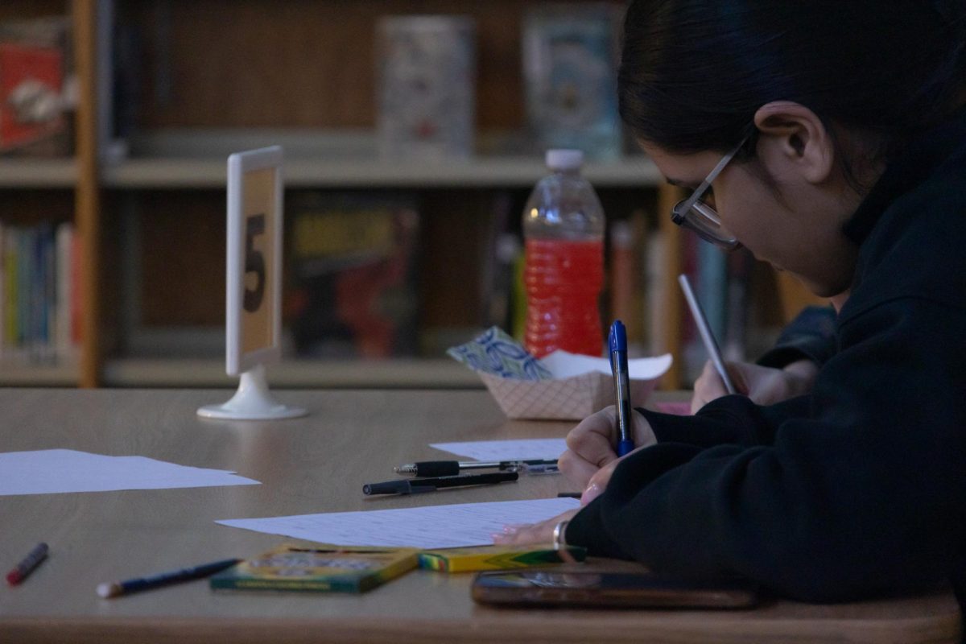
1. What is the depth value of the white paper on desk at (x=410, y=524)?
122.9 cm
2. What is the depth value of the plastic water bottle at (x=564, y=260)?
197.0 cm
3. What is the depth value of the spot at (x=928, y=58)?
122.7 cm
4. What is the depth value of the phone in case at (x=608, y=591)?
106.8 cm
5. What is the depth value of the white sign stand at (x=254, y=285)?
167.9 cm
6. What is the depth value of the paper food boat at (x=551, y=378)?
164.8 cm
